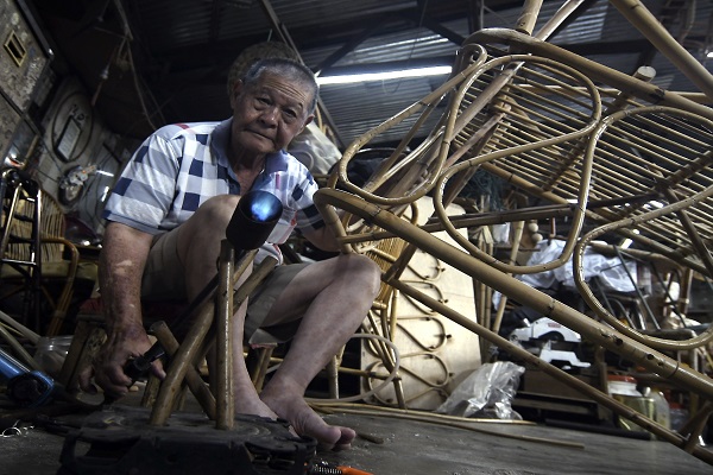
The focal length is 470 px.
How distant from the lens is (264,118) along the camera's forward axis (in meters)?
1.27

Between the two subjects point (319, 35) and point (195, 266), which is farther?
point (319, 35)

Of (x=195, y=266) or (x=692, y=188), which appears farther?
(x=692, y=188)

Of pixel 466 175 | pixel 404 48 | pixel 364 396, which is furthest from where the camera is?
pixel 404 48

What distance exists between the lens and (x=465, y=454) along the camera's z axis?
1173 millimetres

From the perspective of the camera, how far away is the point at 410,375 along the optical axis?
2572 millimetres

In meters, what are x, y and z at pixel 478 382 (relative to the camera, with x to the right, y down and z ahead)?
(0.61, 0.73, 2.37)

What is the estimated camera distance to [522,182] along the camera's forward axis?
1340 millimetres

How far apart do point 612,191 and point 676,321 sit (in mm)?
2730

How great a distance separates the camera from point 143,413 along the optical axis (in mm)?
573

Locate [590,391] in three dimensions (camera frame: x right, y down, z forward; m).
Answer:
(0.57, 0.38, 1.14)

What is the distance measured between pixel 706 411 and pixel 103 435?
1.29m

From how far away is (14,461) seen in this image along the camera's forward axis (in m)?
0.67

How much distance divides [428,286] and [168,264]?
1.98m

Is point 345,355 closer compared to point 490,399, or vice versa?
point 490,399

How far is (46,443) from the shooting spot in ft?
2.56

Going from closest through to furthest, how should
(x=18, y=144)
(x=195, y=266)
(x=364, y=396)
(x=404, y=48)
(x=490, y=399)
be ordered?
(x=195, y=266) < (x=364, y=396) < (x=490, y=399) < (x=18, y=144) < (x=404, y=48)

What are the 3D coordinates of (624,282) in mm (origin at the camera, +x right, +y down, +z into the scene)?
(2224, 370, 3889)

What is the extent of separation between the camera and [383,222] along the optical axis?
0.77 metres

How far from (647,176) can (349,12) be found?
390 centimetres

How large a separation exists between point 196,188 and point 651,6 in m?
4.38

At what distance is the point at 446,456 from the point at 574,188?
0.81 m

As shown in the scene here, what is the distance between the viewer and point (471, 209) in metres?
3.45
